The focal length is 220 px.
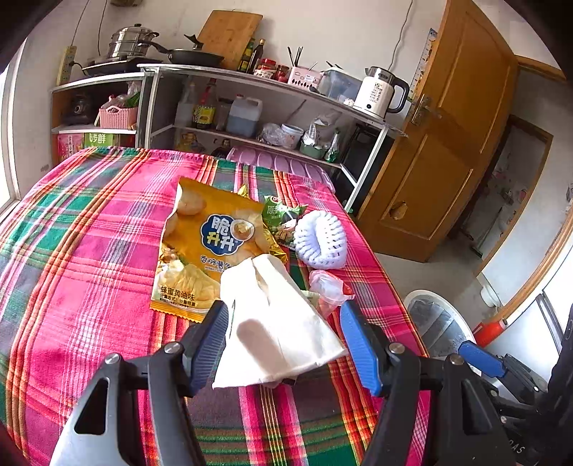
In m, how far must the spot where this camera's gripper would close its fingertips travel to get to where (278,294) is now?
0.007

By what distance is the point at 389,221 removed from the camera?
3.889 ft

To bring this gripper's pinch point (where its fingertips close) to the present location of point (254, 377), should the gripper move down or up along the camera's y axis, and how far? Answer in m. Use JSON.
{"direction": "down", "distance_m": 0.034}

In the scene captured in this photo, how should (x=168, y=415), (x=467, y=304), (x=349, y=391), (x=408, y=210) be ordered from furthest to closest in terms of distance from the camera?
(x=467, y=304) > (x=408, y=210) > (x=349, y=391) > (x=168, y=415)

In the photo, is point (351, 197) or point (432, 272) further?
point (432, 272)

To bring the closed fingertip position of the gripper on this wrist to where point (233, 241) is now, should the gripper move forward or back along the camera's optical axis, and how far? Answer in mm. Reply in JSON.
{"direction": "forward", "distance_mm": 57}

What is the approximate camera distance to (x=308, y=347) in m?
0.110

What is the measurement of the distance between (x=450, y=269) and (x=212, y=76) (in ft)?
7.484

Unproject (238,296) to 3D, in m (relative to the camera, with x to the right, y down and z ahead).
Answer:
(-0.028, 0.031, 0.133)

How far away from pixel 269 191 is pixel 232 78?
738 mm

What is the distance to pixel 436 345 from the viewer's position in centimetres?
36.9

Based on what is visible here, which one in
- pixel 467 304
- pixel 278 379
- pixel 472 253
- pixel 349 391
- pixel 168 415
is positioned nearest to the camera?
pixel 168 415

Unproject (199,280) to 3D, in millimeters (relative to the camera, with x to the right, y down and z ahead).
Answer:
(-65, 26, 161)

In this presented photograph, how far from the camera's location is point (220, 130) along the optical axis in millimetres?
1034

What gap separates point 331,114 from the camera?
0.925m

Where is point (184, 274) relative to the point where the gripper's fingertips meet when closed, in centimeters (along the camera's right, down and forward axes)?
(-7.5, -1.4, 2.5)

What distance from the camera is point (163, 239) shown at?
0.529 ft

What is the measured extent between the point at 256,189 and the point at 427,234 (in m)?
1.382

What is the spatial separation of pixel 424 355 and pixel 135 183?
45.4 centimetres

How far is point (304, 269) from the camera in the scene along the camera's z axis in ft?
0.809

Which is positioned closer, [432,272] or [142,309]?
[142,309]

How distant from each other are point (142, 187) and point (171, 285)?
0.657 ft

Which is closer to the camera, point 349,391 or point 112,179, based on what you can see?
point 349,391

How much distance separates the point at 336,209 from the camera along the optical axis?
0.396 m

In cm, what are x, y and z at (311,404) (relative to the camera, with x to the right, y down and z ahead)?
(2.1, 11.7, 13.2)

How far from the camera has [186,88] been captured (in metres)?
0.847

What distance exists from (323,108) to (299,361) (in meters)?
1.150
